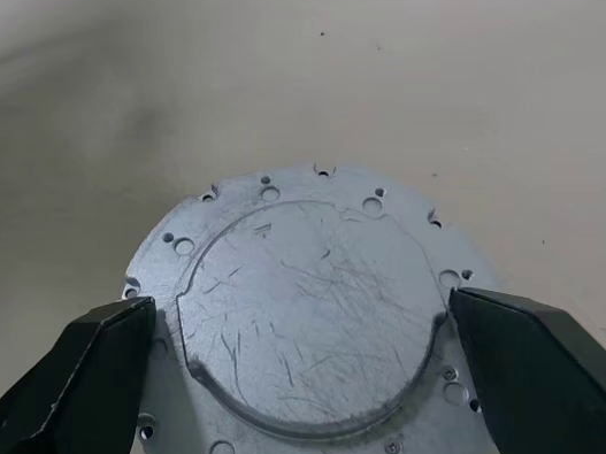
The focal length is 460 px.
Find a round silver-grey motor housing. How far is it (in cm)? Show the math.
Location: (308, 391)
Opposite edges: (153, 347), (460, 347)
Span in the image = 460 - 153 = 307 px
Real span ≈ 6.5 cm
Distance = focal length × real span / span in the image = 460 × 6.5 / 307 = 9.7 cm
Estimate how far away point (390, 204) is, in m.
0.108
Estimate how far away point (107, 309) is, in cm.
8.6
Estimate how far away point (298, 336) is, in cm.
9.4
